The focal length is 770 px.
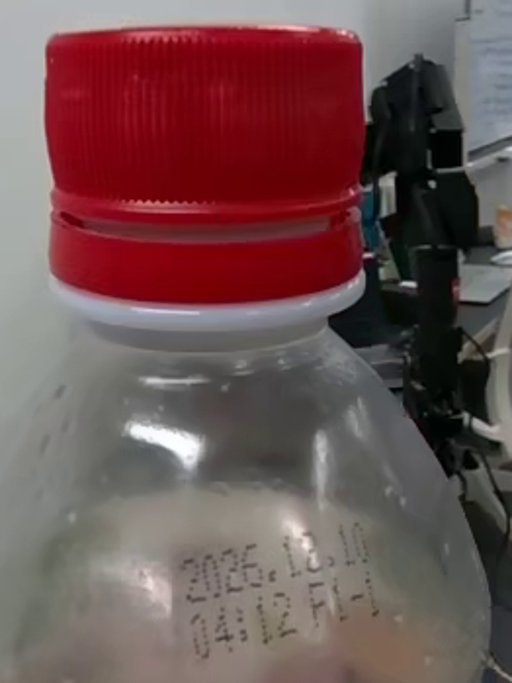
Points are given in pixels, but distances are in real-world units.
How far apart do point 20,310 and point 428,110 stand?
50.83 inches

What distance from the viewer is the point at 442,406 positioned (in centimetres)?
66.9

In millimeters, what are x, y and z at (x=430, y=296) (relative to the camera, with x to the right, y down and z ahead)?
(144, -36, 653)

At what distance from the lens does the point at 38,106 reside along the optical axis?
1717 mm

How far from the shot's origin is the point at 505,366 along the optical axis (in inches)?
76.85

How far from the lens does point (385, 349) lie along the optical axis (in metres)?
1.747

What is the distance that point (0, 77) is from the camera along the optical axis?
1.634 m

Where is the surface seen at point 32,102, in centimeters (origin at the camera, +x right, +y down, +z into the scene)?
(-48.9, -51.8, 170.7)

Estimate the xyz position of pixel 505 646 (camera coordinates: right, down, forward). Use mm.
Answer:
(601, 733, 1811)

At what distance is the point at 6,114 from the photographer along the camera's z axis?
1650 millimetres

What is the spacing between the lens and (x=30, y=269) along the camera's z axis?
5.681 feet

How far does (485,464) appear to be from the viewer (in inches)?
84.07

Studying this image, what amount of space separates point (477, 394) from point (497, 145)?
5.321 feet

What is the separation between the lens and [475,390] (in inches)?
82.91
